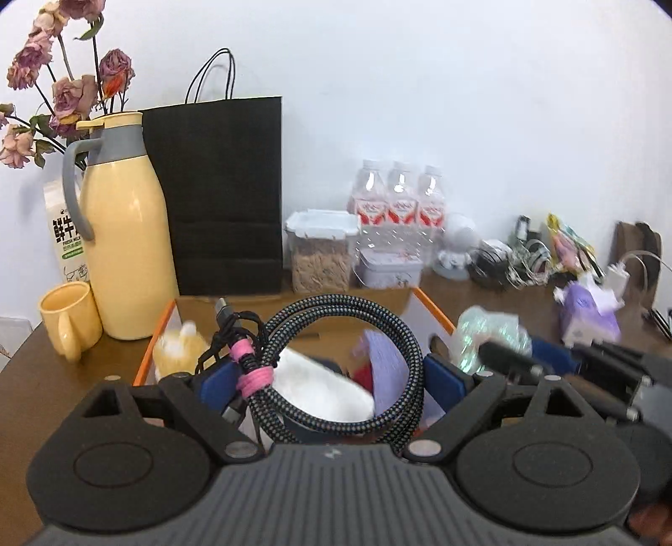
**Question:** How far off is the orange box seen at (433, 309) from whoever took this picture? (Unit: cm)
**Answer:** Around 38.0 centimetres.

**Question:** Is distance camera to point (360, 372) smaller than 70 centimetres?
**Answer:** Yes.

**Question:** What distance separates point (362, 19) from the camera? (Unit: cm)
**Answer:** Around 44.9 centimetres.

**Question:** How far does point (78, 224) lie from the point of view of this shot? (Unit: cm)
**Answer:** Around 28.2 centimetres.

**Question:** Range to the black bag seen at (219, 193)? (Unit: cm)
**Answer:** Around 46.6 centimetres.

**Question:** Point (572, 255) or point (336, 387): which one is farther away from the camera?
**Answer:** Point (572, 255).

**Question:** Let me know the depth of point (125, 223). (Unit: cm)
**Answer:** Around 33.2 centimetres.

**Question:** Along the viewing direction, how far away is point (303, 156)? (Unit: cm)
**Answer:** Around 56.3 centimetres.

